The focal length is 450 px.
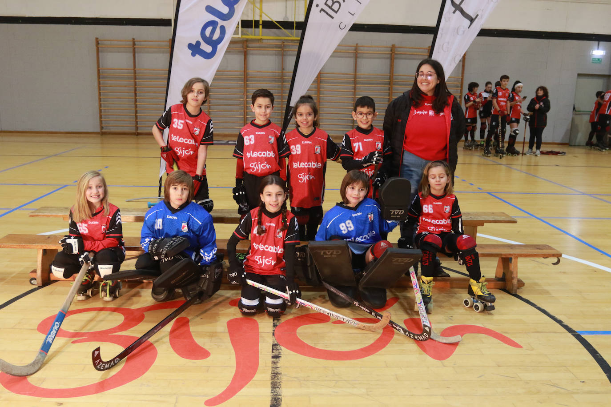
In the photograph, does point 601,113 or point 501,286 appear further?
point 601,113

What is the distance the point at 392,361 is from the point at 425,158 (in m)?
1.49

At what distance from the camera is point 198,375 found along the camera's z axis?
7.13 ft

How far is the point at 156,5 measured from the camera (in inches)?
459

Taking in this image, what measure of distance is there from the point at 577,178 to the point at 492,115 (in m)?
2.97

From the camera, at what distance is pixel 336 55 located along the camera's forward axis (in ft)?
39.9

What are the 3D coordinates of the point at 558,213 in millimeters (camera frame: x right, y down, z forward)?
(3024, 125, 5418)

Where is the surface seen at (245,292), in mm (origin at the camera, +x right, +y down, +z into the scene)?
(-368, 545, 2789)

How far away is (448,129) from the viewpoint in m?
3.15

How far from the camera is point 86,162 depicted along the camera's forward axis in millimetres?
8094

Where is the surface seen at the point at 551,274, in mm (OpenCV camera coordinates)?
(1930, 560, 3559)

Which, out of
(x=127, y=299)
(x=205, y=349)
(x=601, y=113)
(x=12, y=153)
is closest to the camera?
(x=205, y=349)

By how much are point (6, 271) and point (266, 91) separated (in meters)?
2.33

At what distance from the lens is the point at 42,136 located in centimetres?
1201

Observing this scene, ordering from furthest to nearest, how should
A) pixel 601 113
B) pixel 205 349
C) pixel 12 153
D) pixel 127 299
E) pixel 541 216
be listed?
pixel 601 113 > pixel 12 153 > pixel 541 216 > pixel 127 299 > pixel 205 349

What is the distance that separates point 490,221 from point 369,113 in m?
1.36

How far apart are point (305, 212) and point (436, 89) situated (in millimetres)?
1301

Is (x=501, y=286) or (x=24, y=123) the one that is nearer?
(x=501, y=286)

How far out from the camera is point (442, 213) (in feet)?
10.1

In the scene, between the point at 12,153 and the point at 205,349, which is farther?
the point at 12,153

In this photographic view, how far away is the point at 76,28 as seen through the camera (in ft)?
38.8

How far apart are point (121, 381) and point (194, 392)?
1.18ft

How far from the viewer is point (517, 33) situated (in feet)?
39.4
